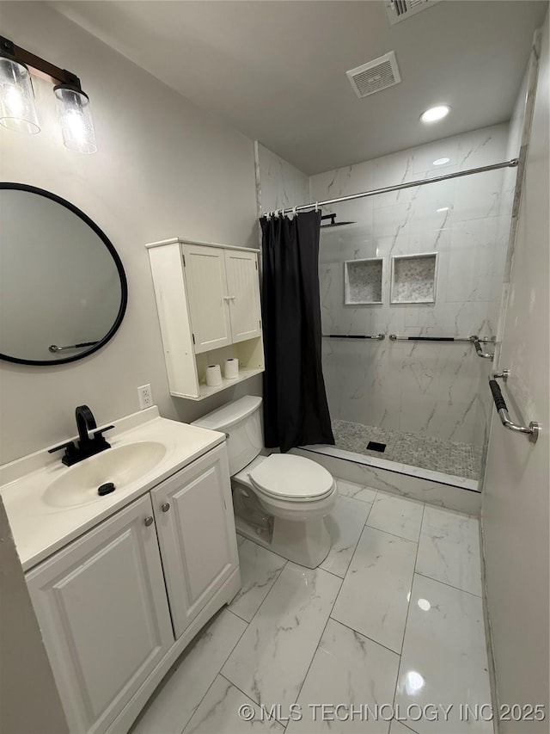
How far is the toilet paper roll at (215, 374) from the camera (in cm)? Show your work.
Edge pixels: (214, 364), (214, 387)
Physical size ~ 12.6 cm
Size in the image = 387 - 364 = 23 px
Focal length ~ 300 px
Depth = focal length * physical size / size in the image = 300 * 12.6 / 23 = 164.3 cm
